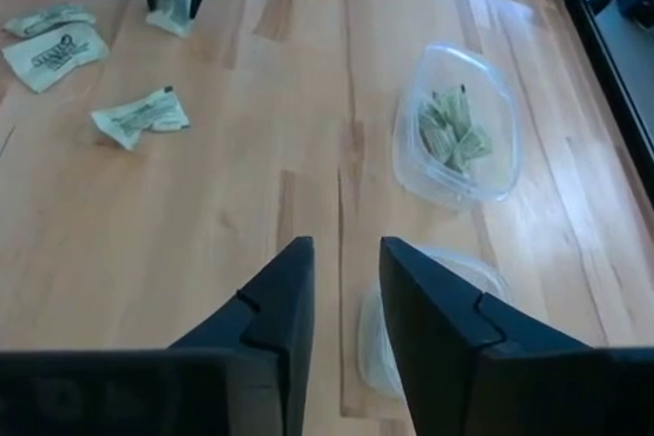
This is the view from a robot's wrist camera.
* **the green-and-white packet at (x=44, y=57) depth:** 28.7 centimetres
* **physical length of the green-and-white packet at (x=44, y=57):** 5.9 centimetres
